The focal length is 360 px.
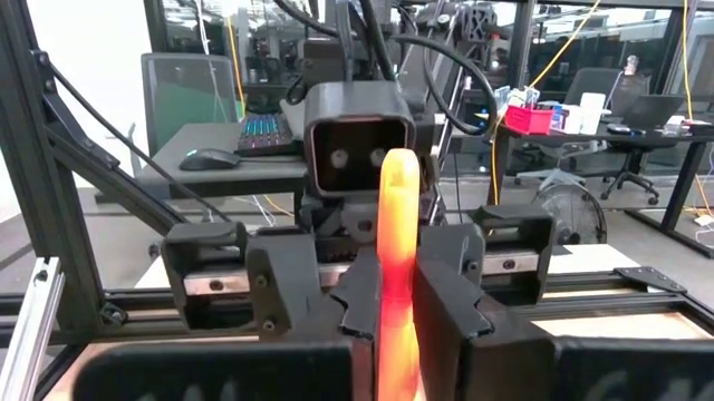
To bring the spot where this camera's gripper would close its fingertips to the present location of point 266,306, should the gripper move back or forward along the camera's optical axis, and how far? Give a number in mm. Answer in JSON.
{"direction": "forward", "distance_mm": 42}

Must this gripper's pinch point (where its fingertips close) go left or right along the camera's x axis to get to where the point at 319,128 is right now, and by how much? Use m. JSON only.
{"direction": "left", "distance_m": 0.030}

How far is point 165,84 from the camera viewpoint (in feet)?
7.82

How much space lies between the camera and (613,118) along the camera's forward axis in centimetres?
224.0

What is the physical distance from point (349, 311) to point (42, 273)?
0.42 m

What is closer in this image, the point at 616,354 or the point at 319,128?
the point at 616,354

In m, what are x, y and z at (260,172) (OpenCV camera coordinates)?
(-0.223, -0.060, 0.781)

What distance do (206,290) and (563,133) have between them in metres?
2.19

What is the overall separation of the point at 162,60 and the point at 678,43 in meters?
4.12

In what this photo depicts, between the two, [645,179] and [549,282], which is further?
[645,179]

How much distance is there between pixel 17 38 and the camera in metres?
0.29

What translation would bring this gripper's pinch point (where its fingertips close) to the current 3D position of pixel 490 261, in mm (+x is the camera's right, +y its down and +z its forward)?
(52, 12, 69)

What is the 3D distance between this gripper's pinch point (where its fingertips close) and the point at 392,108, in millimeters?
77

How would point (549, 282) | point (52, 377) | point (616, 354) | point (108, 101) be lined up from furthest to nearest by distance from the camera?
point (108, 101) > point (549, 282) > point (52, 377) > point (616, 354)

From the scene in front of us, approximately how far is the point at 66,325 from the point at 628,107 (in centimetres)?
282.6

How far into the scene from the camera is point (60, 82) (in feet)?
1.07

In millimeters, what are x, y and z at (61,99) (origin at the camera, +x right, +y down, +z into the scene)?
(-272, -90, 321)

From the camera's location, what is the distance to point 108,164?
13.20 inches

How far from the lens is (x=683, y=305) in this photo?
1.516 feet

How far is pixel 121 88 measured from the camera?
294.1cm

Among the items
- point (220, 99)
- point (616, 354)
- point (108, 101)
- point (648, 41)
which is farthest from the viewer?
point (648, 41)

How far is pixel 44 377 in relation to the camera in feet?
1.12

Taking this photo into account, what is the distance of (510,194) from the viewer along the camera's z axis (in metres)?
2.89

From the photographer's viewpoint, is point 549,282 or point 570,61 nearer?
point 549,282

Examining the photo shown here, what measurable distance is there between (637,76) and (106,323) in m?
4.04

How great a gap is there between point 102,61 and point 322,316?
140.42 inches

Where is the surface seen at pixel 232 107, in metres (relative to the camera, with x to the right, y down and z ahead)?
(-0.916, -0.646, 2.517)
